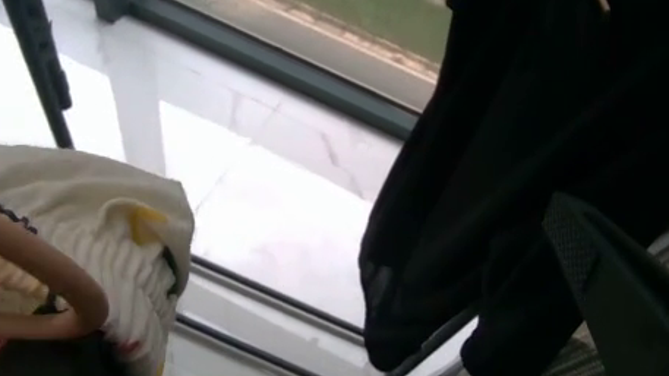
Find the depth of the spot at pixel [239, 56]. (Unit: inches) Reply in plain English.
Estimated at 48.3 inches.
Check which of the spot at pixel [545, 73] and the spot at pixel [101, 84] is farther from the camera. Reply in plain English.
My answer is the spot at pixel [101, 84].
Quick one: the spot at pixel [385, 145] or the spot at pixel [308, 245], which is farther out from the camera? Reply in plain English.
The spot at pixel [385, 145] is the farther one.
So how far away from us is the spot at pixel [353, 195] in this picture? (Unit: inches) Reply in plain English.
Depth: 42.8 inches.
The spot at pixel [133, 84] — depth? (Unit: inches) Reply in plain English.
The depth is 44.4 inches.
